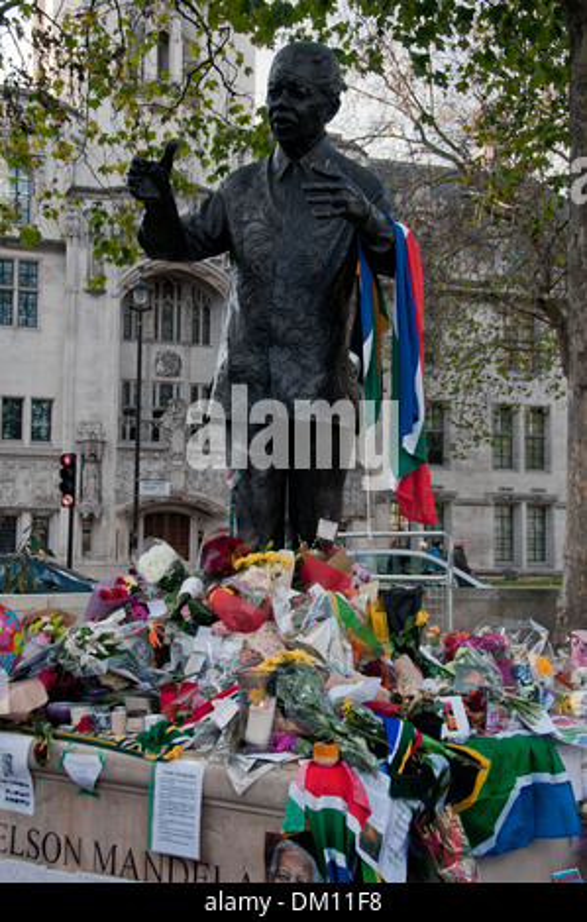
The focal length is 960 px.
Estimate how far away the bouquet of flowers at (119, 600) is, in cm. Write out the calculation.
Endpoints: (84, 618), (146, 605)
Physical span ~ 27.9 cm
Apparent span = sqrt((146 - 84)**2 + (618 - 605)**2) = 63 px
Depth = focal length * physical span / apparent span = 960 * 27.9 / 63 = 425.1 cm
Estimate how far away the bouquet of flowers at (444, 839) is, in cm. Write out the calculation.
Endpoints: (436, 810), (462, 883)
Physical span ~ 23.6 cm
Apparent span = sqrt((462 - 436)**2 + (883 - 810)**2) = 77 px
Depth = focal length * physical span / apparent span = 960 * 23.6 / 77 = 294.2 cm
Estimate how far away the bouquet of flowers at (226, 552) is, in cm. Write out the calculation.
Endpoints: (221, 531), (221, 579)
Physical span ~ 20.6 cm
Apparent span = 579 - 531 = 48 px
Depth = focal length * physical span / apparent span = 960 * 20.6 / 48 = 412.0 cm
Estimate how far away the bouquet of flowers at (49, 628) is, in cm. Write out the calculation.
Endpoints: (23, 621), (75, 621)
Physical span ~ 21.2 cm
Apparent span = 75 - 23 = 52 px
Depth = focal length * physical span / apparent span = 960 * 21.2 / 52 = 391.4 cm
